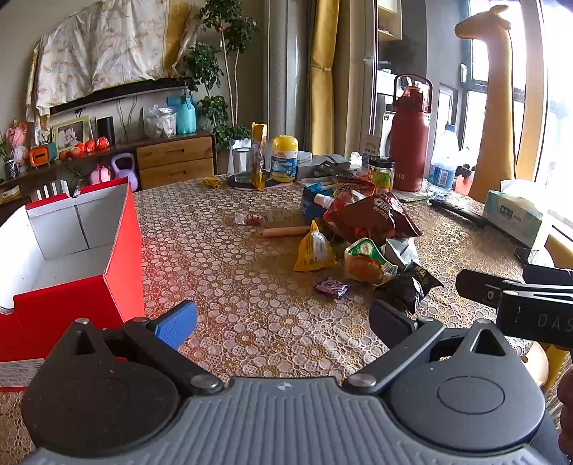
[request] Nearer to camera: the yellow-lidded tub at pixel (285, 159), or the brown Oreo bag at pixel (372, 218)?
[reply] brown Oreo bag
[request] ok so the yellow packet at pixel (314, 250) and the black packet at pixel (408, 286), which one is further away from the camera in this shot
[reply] yellow packet
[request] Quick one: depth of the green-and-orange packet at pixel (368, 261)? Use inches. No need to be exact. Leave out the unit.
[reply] 11
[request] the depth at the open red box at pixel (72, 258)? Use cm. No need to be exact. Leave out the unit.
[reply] 33
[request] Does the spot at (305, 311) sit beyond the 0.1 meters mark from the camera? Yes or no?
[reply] Yes.
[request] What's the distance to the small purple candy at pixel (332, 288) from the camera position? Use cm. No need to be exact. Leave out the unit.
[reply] 29
